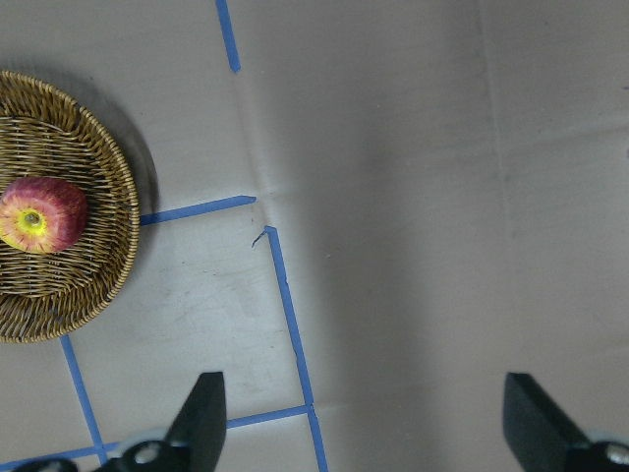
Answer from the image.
**How far into the scene is pixel (601, 17), counting from the camera? (Unit: centimeters)**
42.5 cm

**What's the depth to pixel (493, 34)? (Unit: centimeters)**
42.5 cm

**If I'm looking through this camera, how far away is pixel (260, 239)? (Unit: centimeters)**
46.0 cm

